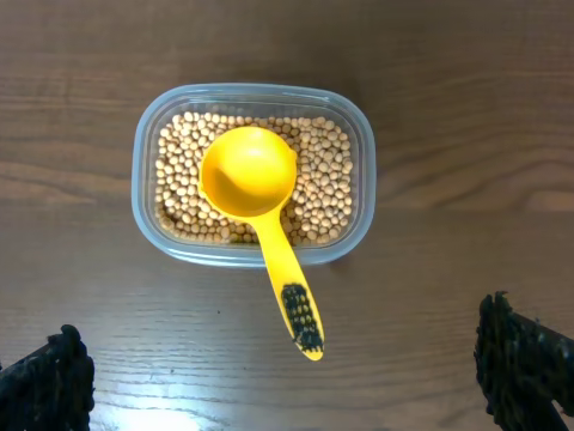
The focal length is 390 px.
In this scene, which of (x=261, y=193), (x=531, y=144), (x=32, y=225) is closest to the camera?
(x=261, y=193)

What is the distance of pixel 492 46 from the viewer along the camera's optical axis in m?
0.361

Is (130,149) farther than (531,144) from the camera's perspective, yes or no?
No

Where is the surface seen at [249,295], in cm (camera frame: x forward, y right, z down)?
(32.4, -3.2, 6.6)

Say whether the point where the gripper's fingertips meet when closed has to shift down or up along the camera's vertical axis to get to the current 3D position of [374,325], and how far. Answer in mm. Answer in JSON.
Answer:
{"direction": "down", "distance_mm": 58}

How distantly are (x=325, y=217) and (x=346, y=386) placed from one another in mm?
151

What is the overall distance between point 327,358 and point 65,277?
0.748ft

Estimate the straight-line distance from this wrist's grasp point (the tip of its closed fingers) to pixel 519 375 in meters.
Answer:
0.053

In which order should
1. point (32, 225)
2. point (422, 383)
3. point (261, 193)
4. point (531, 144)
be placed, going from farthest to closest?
point (531, 144) → point (422, 383) → point (32, 225) → point (261, 193)

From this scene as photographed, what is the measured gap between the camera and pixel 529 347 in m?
0.075

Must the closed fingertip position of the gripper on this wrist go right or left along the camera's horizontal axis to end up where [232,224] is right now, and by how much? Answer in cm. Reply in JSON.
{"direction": "left", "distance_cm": 3.4}

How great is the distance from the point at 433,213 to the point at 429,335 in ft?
0.343

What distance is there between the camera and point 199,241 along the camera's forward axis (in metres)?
0.260

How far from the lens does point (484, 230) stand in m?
0.347

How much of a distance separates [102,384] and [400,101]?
0.349 metres

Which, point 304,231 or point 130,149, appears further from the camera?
point 130,149

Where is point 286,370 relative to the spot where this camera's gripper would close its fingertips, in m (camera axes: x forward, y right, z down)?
(0.228, 0.004, 0.094)

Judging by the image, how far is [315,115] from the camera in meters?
0.281

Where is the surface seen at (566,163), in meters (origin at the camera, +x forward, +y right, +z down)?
(0.361, 0.253, -0.047)

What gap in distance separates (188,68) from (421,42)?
210 mm

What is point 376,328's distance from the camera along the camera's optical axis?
13.07 inches

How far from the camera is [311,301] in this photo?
9.59 inches

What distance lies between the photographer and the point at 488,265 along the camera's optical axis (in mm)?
345

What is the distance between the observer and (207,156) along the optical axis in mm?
261

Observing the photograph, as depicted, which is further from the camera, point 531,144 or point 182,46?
point 531,144

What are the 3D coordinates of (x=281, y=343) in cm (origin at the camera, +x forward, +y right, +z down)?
(32.4, -0.5, 10.6)

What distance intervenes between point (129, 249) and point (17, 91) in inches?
6.57
